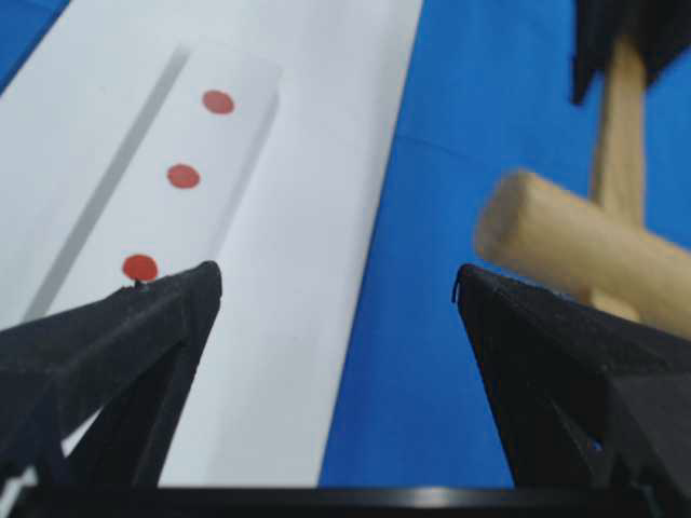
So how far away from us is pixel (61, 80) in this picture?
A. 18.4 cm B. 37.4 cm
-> B
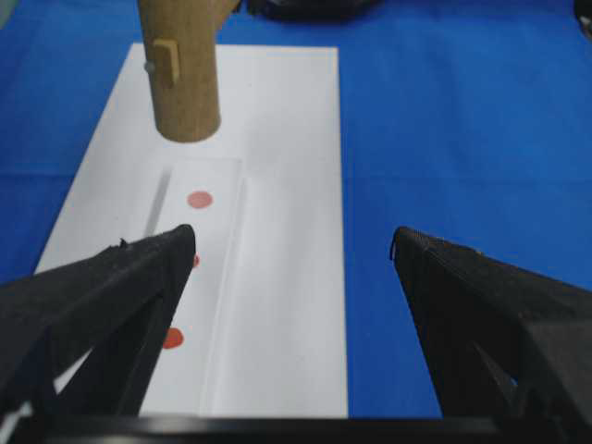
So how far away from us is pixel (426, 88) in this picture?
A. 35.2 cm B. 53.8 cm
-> B
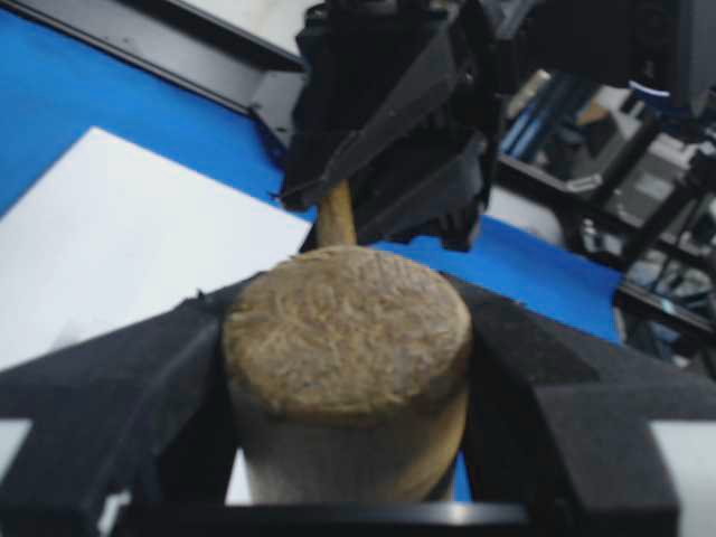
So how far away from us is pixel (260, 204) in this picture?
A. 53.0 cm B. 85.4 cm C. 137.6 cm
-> A
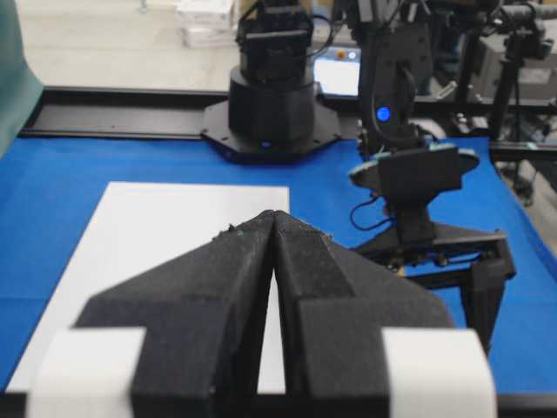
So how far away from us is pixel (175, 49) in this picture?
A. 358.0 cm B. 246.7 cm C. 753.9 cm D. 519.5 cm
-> A
